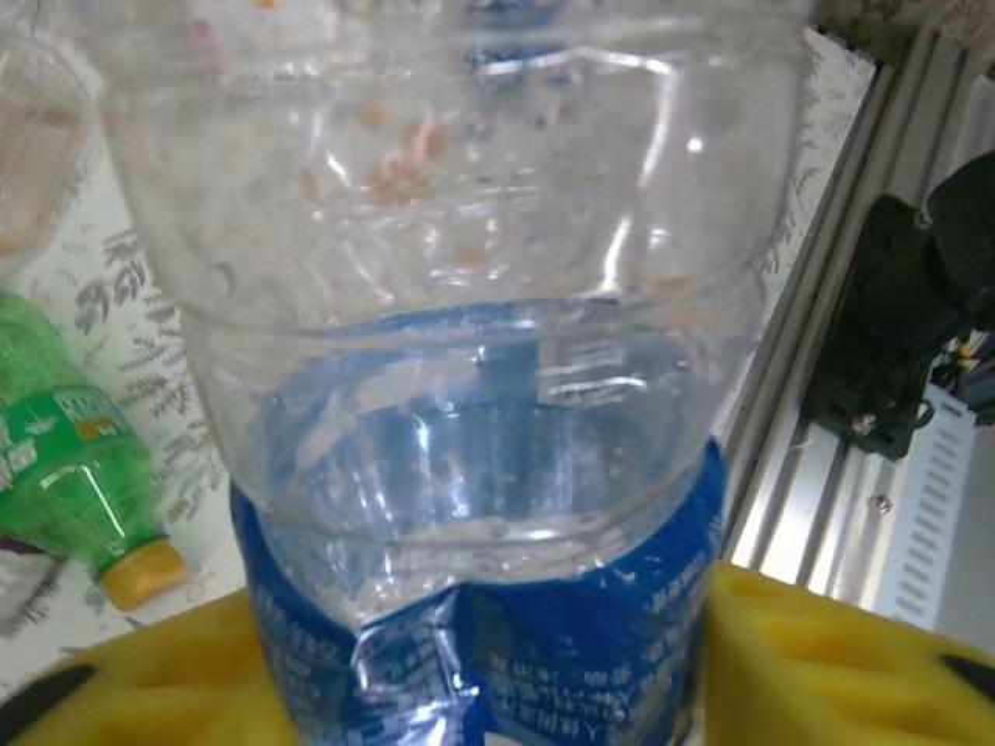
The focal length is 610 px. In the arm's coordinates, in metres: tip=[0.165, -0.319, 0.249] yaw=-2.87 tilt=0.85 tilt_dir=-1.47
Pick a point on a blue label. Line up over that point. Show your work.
Blue label: at (568, 661)
Spot straight below the gripper: (514, 595)
Offset right in the image: about -0.006 m (as if seen from straight overhead; perspective puts the point's pixel right of the landing spot)
Offset up in the image: about -0.007 m
Image right, in the arm's axes = (cos(yaw), sin(yaw)) = (cos(-2.87), sin(-2.87)) = (-0.963, -0.268)
Image up, in the arm's axes = (-sin(yaw), cos(yaw)) = (0.268, -0.963)
Move = offset right * image right + offset up * image up = -0.006 * (-0.963, -0.268) + (-0.007) * (0.268, -0.963) = (0.004, 0.008) m
Goal = tip + move = (0.165, -0.319) + (0.004, 0.008) = (0.169, -0.311) m
Distance to move = sqrt(0.004^2 + 0.008^2) = 0.009 m
Lined up before the move (within 0.02 m)? 0.009 < 0.02, so yes
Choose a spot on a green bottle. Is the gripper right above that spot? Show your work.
Green bottle: at (78, 474)
Spot straight below the gripper: (514, 595)
Offset right in the image: about -0.149 m
Offset up in the image: about 0.053 m
Image right, in the arm's axes = (cos(yaw), sin(yaw)) = (cos(-2.87), sin(-2.87)) = (-0.963, -0.268)
Image up, in the arm's axes = (-sin(yaw), cos(yaw)) = (0.268, -0.963)
Move = offset right * image right + offset up * image up = -0.149 * (-0.963, -0.268) + 0.053 * (0.268, -0.963) = (0.158, -0.011) m
Goal = tip + move = (0.165, -0.319) + (0.158, -0.011) = (0.323, -0.330) m
Distance to move = sqrt(0.158^2 + (-0.011)^2) = 0.158 m
Lined up (within 0.02 m)? 0.158 >= 0.02, so no
